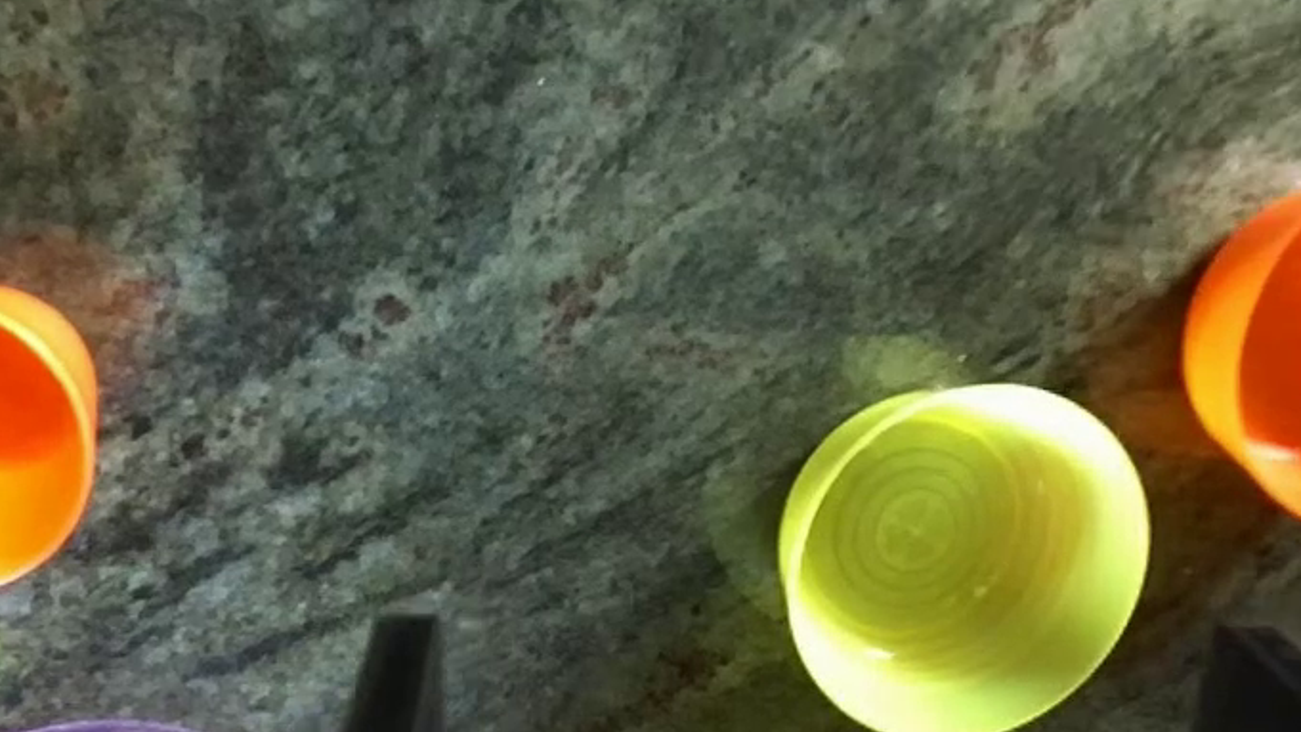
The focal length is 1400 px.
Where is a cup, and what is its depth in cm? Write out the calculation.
Location: (967, 515)
Edge pixels: (784, 585), (1146, 543)
Apparent size = √((1146 - 784)² + (585 - 543)²) = 364 px
True size ≈ 11.7 cm
Distance from the camera = focal length × true size / apparent size = 1400 × 11.7 / 364 = 45.0 cm
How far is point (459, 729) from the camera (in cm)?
48.2
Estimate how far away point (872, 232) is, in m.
0.455
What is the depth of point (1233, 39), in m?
0.456
